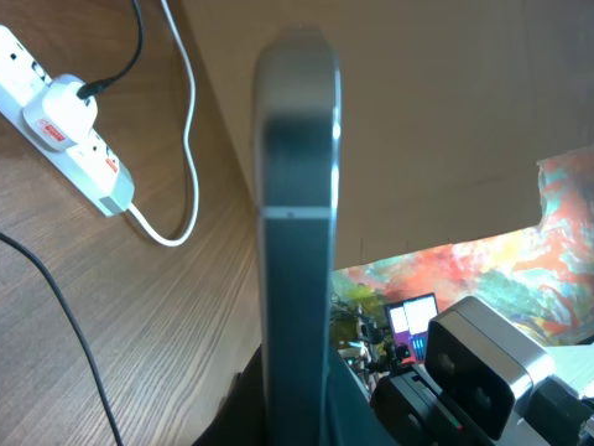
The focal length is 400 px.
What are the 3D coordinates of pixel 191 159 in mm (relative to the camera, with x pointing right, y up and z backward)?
(-183, 110, -694)

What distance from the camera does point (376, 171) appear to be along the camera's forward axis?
91.2cm

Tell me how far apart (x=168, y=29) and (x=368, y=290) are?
7.157 ft

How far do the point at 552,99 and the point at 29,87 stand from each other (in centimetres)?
90.1

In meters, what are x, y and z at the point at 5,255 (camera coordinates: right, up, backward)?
(-0.239, -0.027, -0.328)

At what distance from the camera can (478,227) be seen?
0.945m

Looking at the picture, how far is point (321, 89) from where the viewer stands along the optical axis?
4.5 cm

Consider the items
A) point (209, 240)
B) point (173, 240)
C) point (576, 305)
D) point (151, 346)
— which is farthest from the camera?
point (576, 305)

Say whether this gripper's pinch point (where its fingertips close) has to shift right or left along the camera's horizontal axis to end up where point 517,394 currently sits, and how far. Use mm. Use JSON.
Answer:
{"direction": "right", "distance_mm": 80}

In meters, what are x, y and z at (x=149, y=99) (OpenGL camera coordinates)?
(-0.224, 0.186, -0.608)

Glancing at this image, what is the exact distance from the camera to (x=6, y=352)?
311 mm

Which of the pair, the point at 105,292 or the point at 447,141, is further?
the point at 447,141

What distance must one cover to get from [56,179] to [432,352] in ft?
1.270

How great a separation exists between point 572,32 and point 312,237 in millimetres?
955

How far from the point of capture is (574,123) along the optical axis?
2.716ft

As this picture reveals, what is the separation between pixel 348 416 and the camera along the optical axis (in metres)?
0.061

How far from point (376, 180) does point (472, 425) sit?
0.775 meters

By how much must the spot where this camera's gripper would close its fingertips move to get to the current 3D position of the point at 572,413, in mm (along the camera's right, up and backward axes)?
(97, -33, -43)

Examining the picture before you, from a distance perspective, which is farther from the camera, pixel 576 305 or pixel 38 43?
pixel 576 305

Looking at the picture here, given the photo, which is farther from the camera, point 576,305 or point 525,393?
point 576,305

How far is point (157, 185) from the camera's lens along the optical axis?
0.579 metres

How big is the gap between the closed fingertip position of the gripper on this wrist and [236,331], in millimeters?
655

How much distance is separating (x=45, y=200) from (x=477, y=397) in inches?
15.47

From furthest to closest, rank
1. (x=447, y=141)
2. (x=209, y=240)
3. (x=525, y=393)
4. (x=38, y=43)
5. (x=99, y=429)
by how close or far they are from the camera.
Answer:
(x=447, y=141), (x=209, y=240), (x=38, y=43), (x=99, y=429), (x=525, y=393)

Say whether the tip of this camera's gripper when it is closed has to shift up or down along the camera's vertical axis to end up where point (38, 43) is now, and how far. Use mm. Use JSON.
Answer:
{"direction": "up", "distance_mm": 221}

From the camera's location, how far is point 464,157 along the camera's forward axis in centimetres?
88.1

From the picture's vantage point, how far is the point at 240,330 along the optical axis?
741 millimetres
